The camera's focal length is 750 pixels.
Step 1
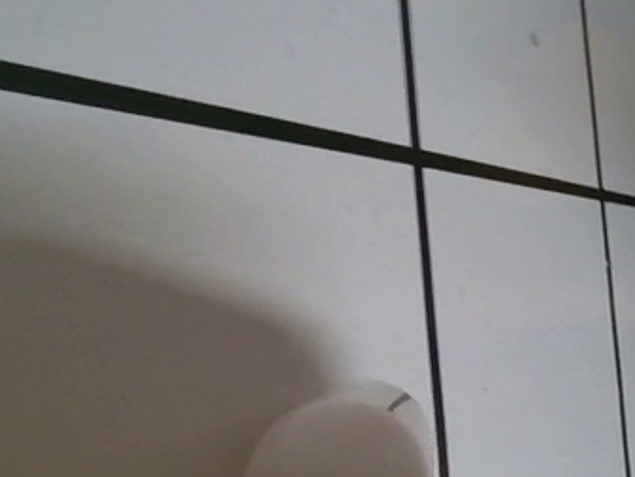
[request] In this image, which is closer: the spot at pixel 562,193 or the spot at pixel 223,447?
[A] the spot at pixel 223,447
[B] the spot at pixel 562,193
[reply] A
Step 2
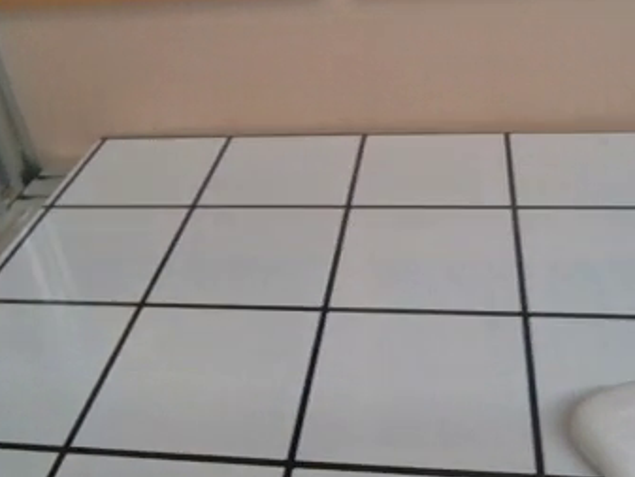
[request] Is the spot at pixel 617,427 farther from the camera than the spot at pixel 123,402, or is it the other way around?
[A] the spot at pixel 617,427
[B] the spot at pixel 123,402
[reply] B
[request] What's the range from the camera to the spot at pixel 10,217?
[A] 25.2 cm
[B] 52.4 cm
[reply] B
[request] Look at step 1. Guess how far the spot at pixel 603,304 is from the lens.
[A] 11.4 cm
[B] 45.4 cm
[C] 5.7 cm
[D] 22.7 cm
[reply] D
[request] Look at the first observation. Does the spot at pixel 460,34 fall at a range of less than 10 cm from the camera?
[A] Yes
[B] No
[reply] B
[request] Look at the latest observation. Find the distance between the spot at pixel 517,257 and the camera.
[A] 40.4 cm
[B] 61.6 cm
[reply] A
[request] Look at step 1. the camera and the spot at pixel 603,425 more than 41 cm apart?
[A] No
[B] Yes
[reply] A
